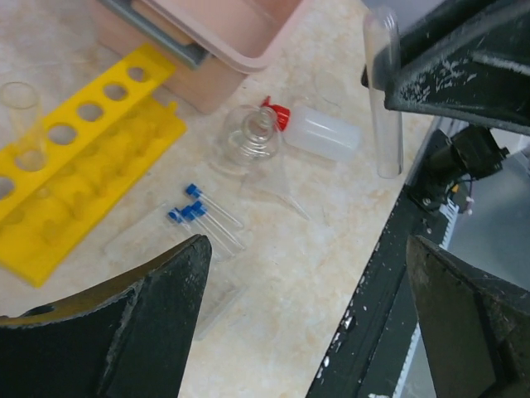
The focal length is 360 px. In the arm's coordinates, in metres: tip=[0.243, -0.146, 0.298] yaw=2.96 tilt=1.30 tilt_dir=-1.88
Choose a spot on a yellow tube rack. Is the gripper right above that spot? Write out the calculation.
Yellow tube rack: pixel (26, 227)
Where the gripper would land: (190, 309)
Gap right in the picture ≈ -0.161 m
Gap up in the picture ≈ 0.062 m
Picture right, in the arm's axes = (cos(yaw), sin(yaw)) = (cos(2.96), sin(2.96)) = (-0.984, 0.181)
Picture up, in the arm's axes = (-sin(yaw), cos(yaw)) = (-0.181, -0.984)
Move = gap right × picture right + gap up × picture up = -0.161 × (-0.984, 0.181) + 0.062 × (-0.181, -0.984) = (0.147, -0.090) m
New position = tip + move = (0.243, -0.146) + (0.147, -0.090) = (0.390, -0.236) m
Distance to move = √(0.147² + (-0.090)²) = 0.172 m
Lined up (within 0.02 m)? 0.172 ≥ 0.02, so no
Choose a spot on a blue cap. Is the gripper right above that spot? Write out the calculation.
Blue cap: pixel (191, 190)
Where the gripper would land: (190, 309)
Gap right in the picture ≈ -0.017 m
Gap up in the picture ≈ 0.135 m
Picture right, in the arm's axes = (cos(yaw), sin(yaw)) = (cos(2.96), sin(2.96)) = (-0.984, 0.181)
Picture up, in the arm's axes = (-sin(yaw), cos(yaw)) = (-0.181, -0.984)
Move = gap right × picture right + gap up × picture up = -0.017 × (-0.984, 0.181) + 0.135 × (-0.181, -0.984) = (-0.008, -0.136) m
New position = tip + move = (0.243, -0.146) + (-0.008, -0.136) = (0.235, -0.282) m
Distance to move = √((-0.008)² + (-0.136)²) = 0.136 m
Lined up (within 0.02 m)? 0.136 ≥ 0.02, so no
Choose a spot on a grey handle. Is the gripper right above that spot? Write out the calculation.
Grey handle: pixel (191, 54)
Where the gripper would land: (190, 309)
Gap right in the picture ≈ -0.049 m
Gap up in the picture ≈ 0.229 m
Picture right, in the arm's axes = (cos(yaw), sin(yaw)) = (cos(2.96), sin(2.96)) = (-0.984, 0.181)
Picture up, in the arm's axes = (-sin(yaw), cos(yaw)) = (-0.181, -0.984)
Move = gap right × picture right + gap up × picture up = -0.049 × (-0.984, 0.181) + 0.229 × (-0.181, -0.984) = (0.007, -0.234) m
New position = tip + move = (0.243, -0.146) + (0.007, -0.234) = (0.250, -0.380) m
Distance to move = √(0.007² + (-0.234)²) = 0.234 m
Lined up (within 0.02 m)? 0.234 ≥ 0.02, so no
